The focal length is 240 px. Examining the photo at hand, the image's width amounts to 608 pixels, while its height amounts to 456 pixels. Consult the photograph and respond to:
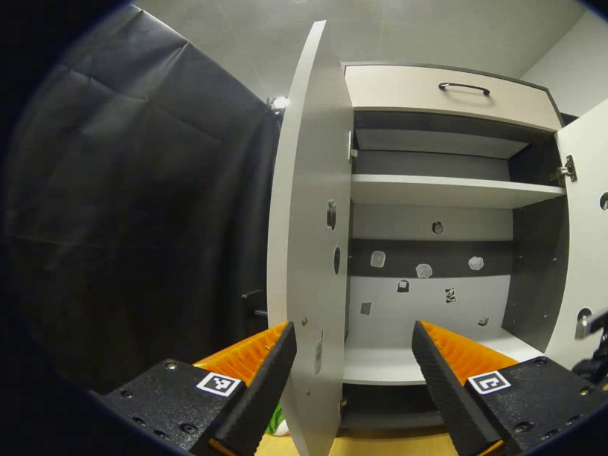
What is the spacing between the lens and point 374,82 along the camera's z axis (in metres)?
0.393

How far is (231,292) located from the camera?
689 mm

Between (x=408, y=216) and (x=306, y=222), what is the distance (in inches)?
18.02

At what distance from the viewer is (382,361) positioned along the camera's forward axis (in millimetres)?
453

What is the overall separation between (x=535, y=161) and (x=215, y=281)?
3.101ft

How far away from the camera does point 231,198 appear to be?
0.737 metres

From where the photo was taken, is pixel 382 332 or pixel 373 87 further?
pixel 382 332

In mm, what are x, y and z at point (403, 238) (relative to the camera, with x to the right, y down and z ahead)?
(249, 32, 560)

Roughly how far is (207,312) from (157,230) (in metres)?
0.298

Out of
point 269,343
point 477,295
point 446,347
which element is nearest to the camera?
point 446,347

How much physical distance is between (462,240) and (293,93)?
1.871 ft

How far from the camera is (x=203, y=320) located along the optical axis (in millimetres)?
619

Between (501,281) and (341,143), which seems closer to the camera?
(341,143)

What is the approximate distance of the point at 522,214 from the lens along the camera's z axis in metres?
0.418

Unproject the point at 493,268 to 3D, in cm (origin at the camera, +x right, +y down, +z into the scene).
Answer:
(50.2, 13.3, 48.4)

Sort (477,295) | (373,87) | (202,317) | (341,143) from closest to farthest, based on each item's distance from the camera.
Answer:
1. (341,143)
2. (373,87)
3. (477,295)
4. (202,317)

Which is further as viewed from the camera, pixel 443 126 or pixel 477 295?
pixel 477 295

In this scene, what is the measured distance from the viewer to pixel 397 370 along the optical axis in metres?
0.397

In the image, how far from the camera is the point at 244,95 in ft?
2.717

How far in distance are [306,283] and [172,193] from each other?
58.6cm

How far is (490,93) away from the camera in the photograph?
310mm

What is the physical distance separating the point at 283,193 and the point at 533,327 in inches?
24.97

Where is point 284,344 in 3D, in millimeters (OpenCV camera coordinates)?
(-14, 74, 120)
